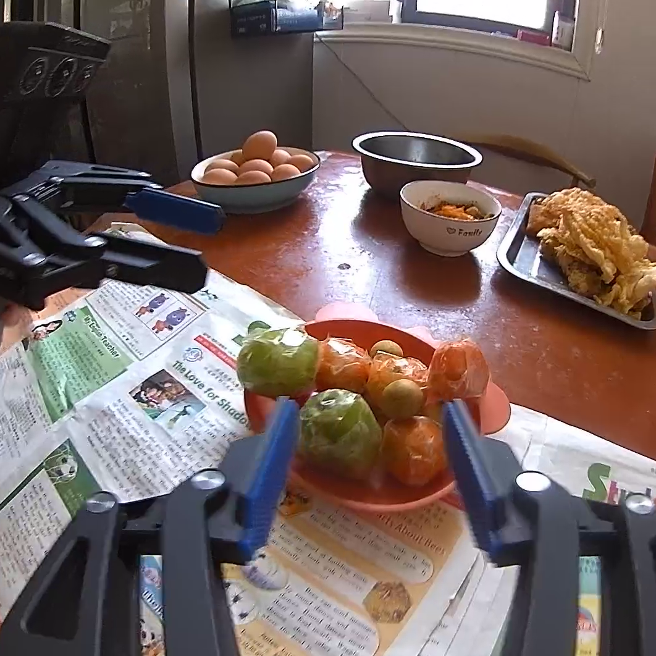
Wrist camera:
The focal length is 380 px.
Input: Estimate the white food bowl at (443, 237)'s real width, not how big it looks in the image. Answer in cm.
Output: 10.0 centimeters
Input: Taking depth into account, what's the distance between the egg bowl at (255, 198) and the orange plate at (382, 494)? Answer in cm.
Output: 38.2 centimeters
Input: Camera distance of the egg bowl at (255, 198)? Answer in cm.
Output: 44.5 centimeters
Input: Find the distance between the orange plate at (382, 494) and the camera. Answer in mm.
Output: 192 millimeters
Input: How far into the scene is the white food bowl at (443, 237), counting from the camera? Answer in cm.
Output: 38.0 centimeters
